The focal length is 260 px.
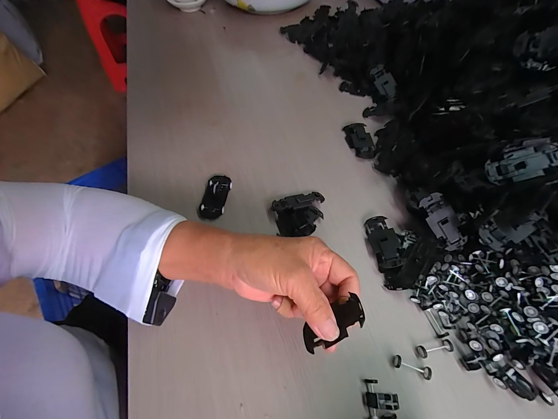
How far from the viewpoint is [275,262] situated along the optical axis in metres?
0.197

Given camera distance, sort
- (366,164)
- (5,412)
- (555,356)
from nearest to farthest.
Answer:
(5,412) → (555,356) → (366,164)

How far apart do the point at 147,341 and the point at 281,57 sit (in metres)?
0.544

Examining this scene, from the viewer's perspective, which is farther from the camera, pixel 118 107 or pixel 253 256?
pixel 118 107

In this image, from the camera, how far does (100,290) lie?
247 millimetres

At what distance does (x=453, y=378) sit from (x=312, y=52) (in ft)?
1.747

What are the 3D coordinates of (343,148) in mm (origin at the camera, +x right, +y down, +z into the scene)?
(94, -89, 377)

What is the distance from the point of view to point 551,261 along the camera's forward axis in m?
0.229

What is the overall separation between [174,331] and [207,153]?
0.239 metres

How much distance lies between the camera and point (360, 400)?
0.752 ft

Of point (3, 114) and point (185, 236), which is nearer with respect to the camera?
point (185, 236)

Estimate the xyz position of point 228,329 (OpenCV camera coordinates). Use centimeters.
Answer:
(-5.1, 12.1, 25.9)

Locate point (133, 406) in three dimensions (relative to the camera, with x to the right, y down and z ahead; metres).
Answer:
(-0.136, 0.184, 0.239)

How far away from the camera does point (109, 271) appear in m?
0.239

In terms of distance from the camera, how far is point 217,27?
575 mm

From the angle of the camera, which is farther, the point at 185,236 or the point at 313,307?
the point at 185,236

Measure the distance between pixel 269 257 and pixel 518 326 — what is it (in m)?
0.237

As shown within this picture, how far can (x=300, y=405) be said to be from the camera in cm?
22.7

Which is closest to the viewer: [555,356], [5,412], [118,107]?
[5,412]

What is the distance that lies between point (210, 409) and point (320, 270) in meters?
0.159

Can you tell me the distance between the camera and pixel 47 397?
0.176 m

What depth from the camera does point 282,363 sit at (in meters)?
0.243

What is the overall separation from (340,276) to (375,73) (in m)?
0.360
